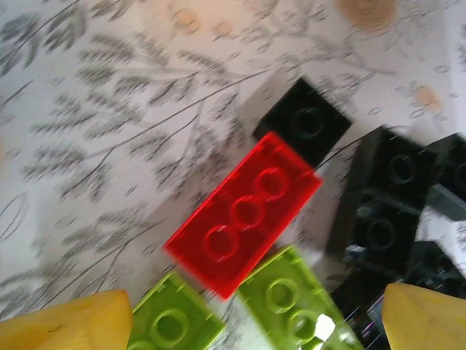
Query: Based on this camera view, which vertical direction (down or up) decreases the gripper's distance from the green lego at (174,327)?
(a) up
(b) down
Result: b
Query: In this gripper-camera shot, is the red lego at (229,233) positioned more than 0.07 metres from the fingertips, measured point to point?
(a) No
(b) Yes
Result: a
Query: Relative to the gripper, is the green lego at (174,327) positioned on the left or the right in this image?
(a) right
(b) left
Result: b
